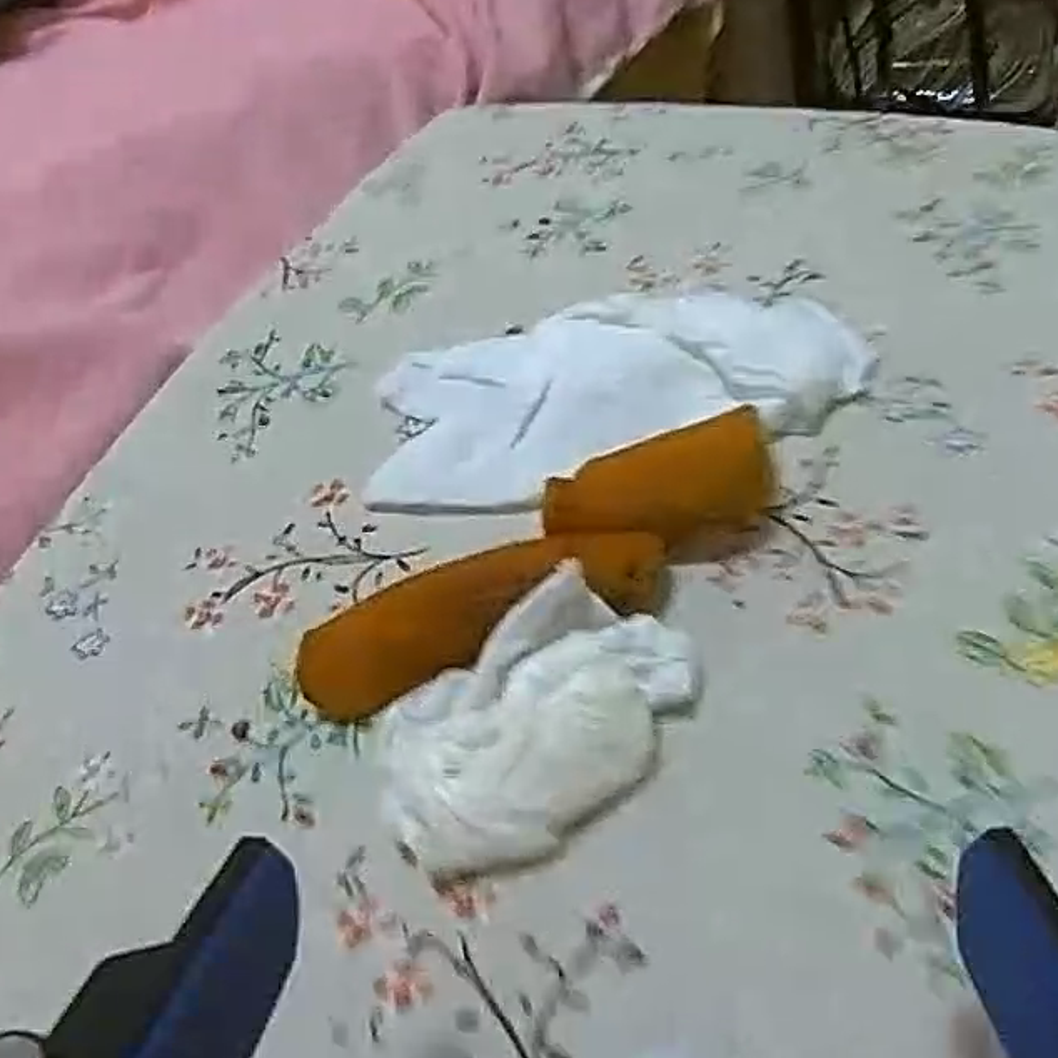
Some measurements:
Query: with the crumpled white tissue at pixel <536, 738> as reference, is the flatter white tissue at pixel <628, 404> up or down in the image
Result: Up
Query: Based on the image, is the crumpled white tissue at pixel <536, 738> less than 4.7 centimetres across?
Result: Yes
